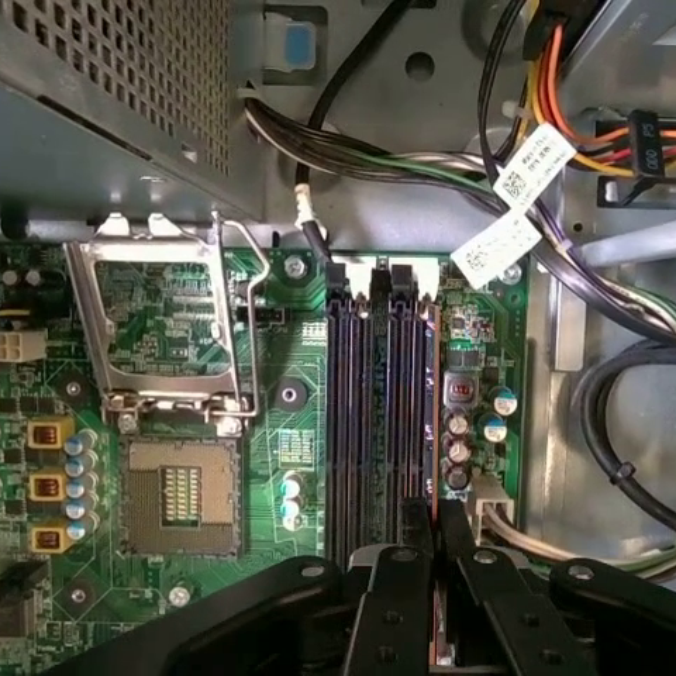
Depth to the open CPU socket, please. approximately 193 millimetres
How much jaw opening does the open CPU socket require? approximately 39 millimetres
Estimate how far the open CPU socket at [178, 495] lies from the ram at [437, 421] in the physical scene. approximately 94 millimetres
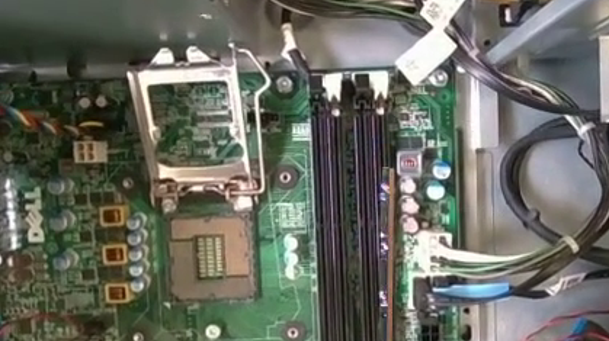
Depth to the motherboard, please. approximately 276 millimetres
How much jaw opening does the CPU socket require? approximately 41 millimetres
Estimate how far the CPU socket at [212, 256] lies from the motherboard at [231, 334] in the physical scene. approximately 39 millimetres
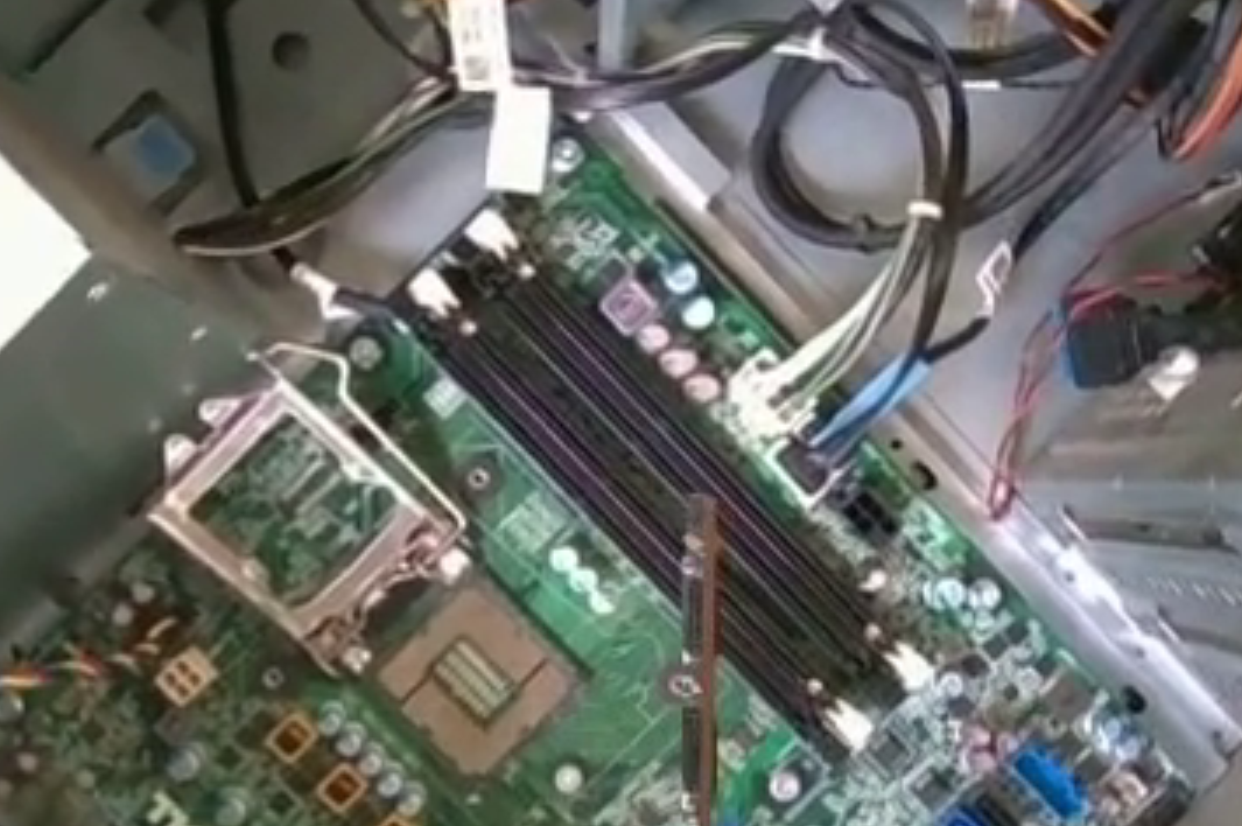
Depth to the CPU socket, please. approximately 360 millimetres
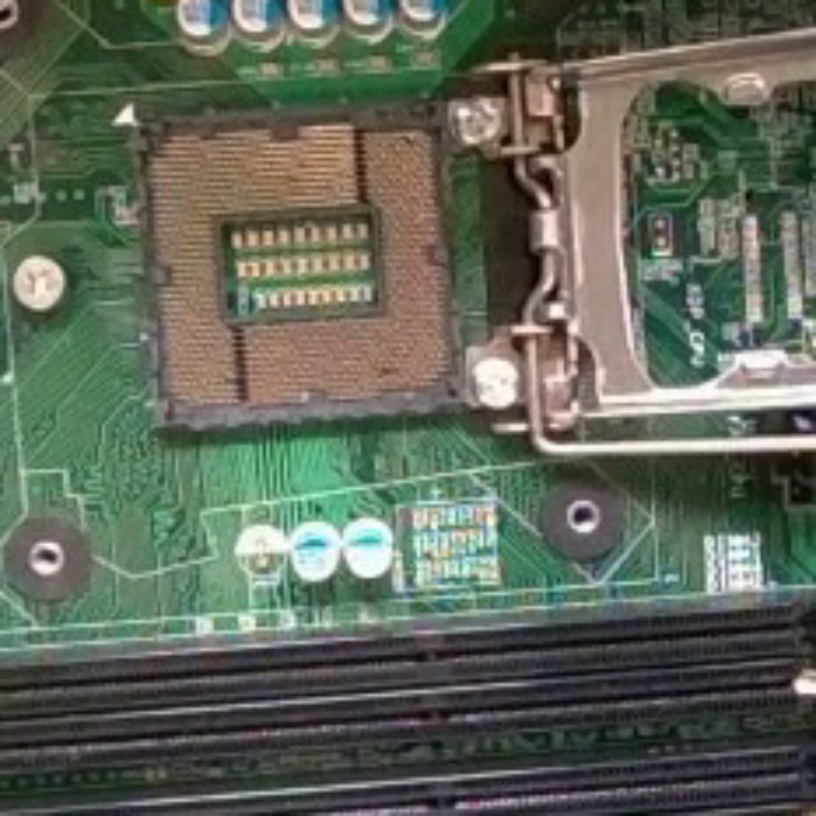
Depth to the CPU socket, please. approximately 191 millimetres
